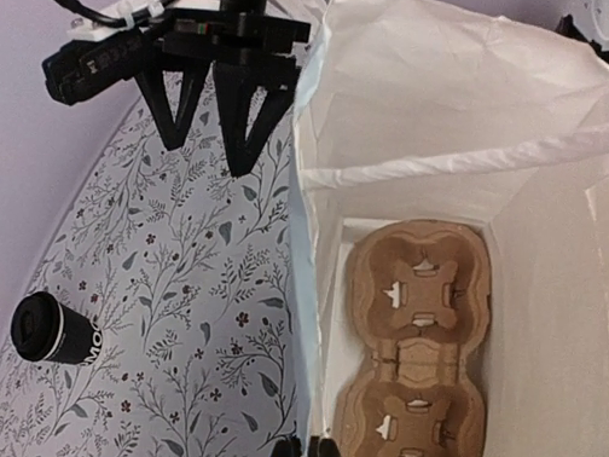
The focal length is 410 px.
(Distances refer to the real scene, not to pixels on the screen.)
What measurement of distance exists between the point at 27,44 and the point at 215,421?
0.645 m

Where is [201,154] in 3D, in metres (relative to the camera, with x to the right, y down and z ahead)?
(-0.156, -0.113, 0.607)

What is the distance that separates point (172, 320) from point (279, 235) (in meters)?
0.174

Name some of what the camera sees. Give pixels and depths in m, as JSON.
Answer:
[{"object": "takeout coffee", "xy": [53, 329], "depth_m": 0.409}]

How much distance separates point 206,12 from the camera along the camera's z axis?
19.6cm

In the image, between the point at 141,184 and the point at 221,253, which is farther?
the point at 141,184

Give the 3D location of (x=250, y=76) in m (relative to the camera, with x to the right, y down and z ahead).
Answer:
(-0.028, -0.080, 0.208)

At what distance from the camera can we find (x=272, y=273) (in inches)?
18.80

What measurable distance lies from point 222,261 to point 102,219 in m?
0.260

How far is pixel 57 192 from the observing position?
663 mm

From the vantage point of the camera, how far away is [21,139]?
1.878 feet

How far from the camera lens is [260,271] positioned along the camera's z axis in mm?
484

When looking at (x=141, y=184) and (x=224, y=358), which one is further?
(x=141, y=184)

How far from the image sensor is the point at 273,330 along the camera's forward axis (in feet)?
1.463

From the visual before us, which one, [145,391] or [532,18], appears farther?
[532,18]

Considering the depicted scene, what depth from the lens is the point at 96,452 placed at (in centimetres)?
43.9

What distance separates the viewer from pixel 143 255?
55.4 cm

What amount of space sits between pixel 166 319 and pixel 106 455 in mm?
202
